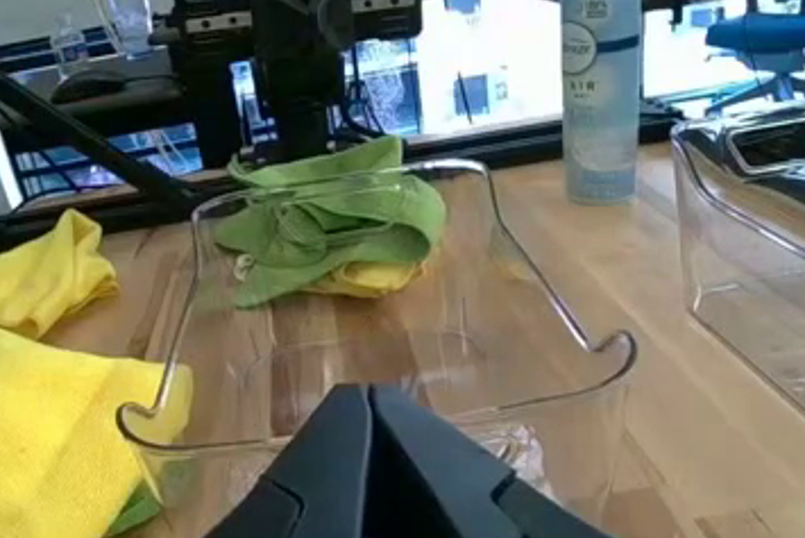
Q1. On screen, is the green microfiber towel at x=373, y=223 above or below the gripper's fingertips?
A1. above

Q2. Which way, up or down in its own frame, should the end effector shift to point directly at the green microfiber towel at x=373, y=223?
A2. down

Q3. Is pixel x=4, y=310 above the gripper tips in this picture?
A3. yes

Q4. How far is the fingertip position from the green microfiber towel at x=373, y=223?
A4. 42.0cm

